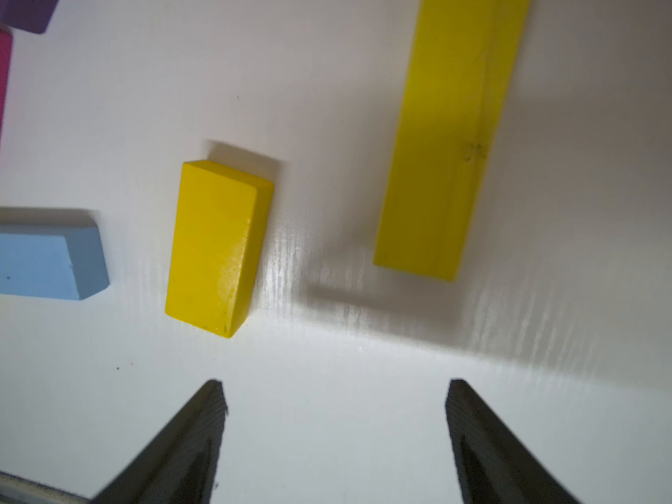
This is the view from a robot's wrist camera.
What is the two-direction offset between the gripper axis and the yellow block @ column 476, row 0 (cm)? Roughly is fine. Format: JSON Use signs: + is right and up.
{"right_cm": 4, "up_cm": 10}

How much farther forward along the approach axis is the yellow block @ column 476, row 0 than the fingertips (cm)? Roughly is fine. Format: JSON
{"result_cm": 4}

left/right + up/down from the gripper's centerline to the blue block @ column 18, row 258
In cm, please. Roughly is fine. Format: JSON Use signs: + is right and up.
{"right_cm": -13, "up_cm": 2}

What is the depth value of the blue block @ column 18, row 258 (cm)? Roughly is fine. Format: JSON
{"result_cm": 13}

